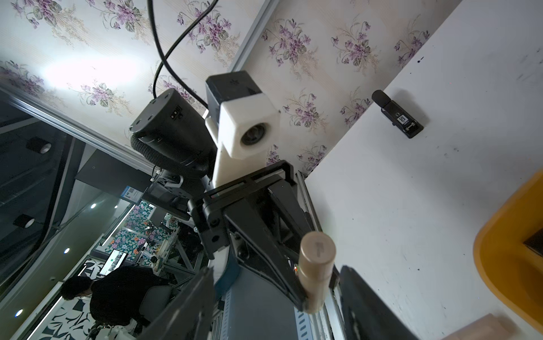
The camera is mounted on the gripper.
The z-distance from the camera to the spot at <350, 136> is 585 mm.
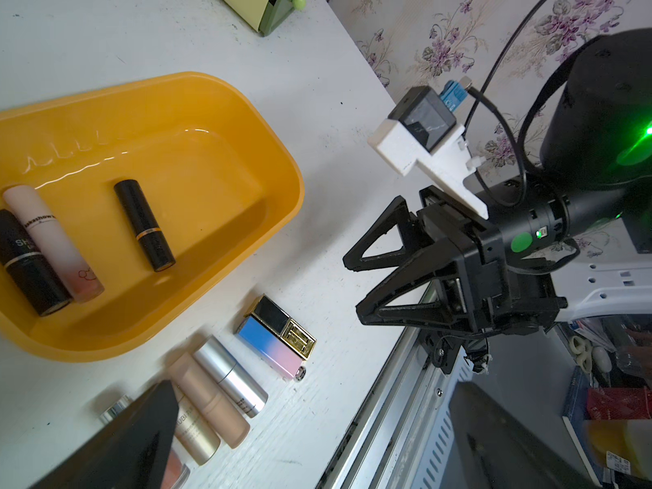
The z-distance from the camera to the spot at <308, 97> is 449 mm.
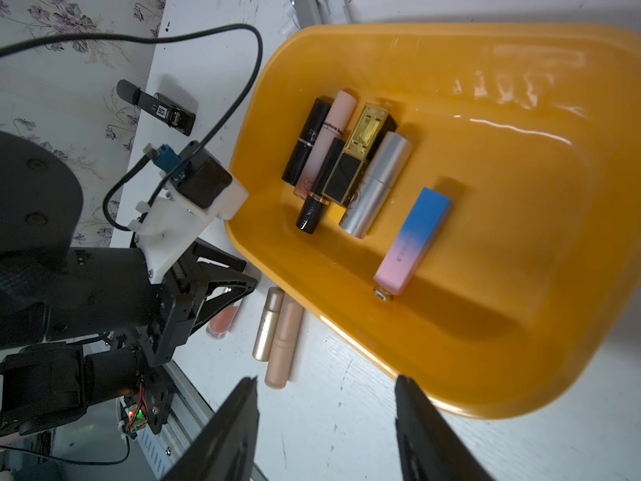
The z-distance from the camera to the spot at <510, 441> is 159 mm.
